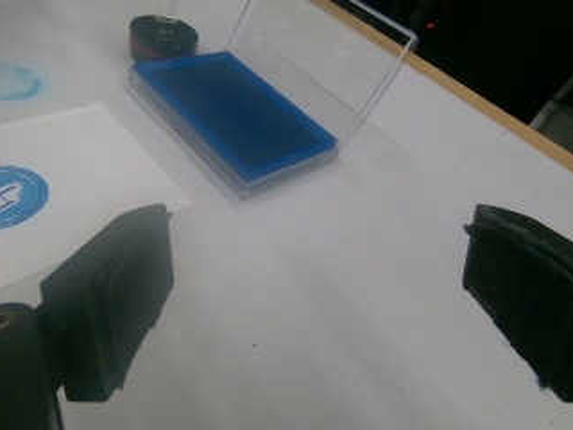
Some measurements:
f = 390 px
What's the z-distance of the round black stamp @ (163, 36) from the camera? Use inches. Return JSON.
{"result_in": 11.7}
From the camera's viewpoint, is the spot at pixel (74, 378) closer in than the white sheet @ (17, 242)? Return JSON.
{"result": true}
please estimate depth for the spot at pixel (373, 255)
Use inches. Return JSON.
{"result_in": 9.1}
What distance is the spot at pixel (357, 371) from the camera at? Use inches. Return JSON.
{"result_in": 7.0}
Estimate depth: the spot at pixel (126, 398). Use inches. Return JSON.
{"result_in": 5.8}
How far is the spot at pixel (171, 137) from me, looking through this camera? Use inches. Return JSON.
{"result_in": 10.1}
